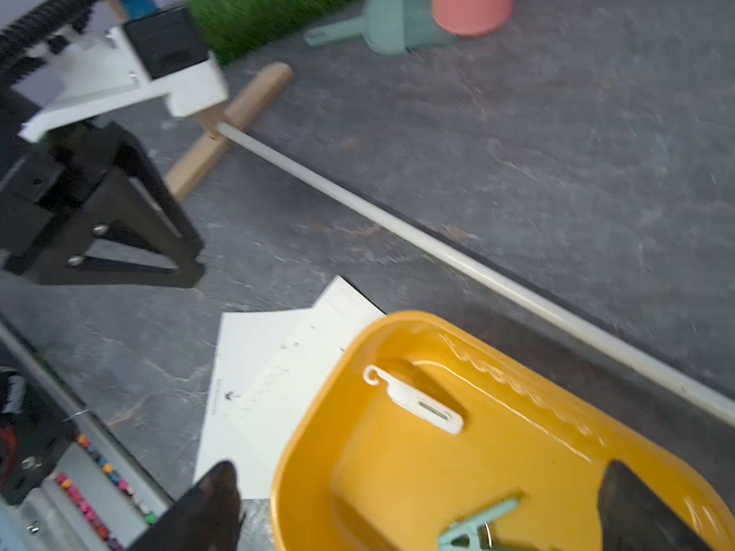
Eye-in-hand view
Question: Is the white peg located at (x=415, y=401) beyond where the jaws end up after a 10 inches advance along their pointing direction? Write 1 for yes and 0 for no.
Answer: 0

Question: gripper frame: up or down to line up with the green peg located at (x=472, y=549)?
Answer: down

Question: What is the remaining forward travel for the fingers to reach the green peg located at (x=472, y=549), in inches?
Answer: 4.0

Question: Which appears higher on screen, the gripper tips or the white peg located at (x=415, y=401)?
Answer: the white peg located at (x=415, y=401)

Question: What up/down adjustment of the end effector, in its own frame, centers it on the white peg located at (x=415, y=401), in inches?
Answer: down by 5.5

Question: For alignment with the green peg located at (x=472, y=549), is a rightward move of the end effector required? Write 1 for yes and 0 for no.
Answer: 1

